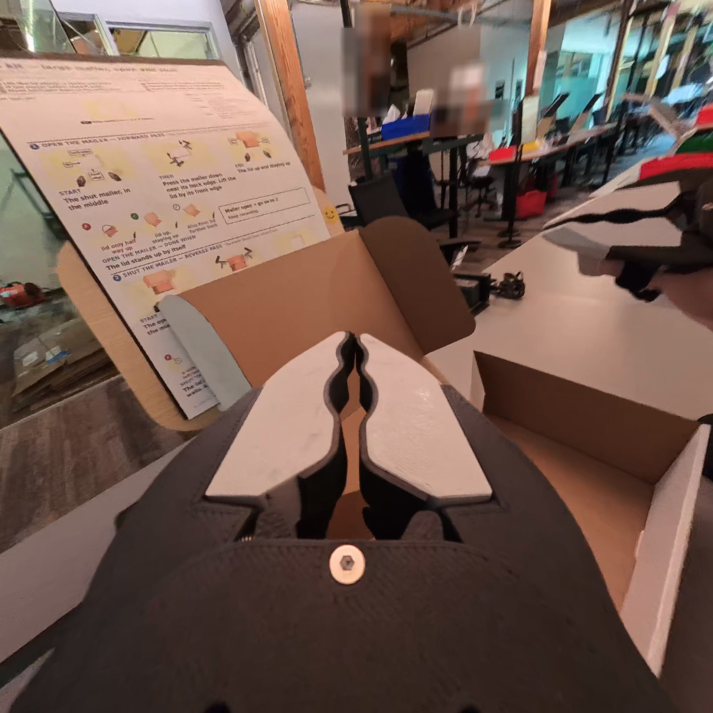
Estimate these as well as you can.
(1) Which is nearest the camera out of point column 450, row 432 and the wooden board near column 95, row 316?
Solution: point column 450, row 432
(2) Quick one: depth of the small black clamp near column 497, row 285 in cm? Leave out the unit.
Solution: 77
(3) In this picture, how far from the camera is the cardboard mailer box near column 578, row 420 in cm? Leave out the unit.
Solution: 36
